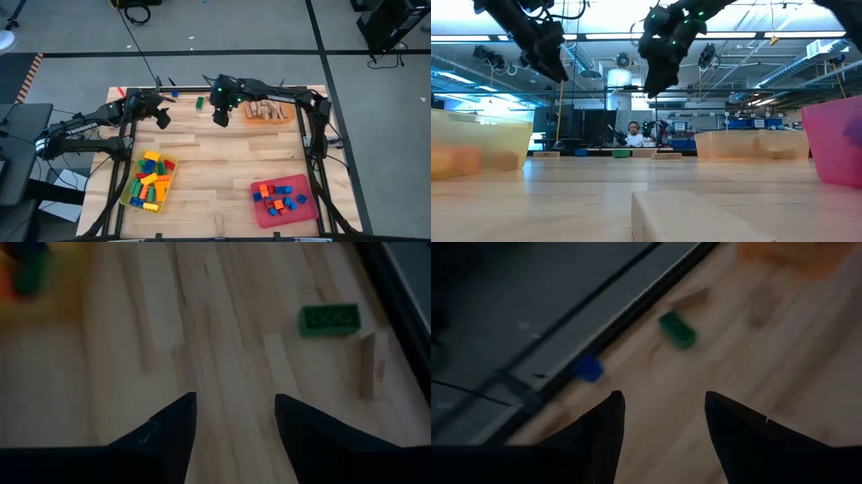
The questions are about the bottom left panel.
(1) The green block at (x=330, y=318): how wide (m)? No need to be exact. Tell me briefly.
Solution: Somewhere near 0.04 m.
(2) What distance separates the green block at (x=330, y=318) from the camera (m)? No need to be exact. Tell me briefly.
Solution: Estimated at 0.26 m.
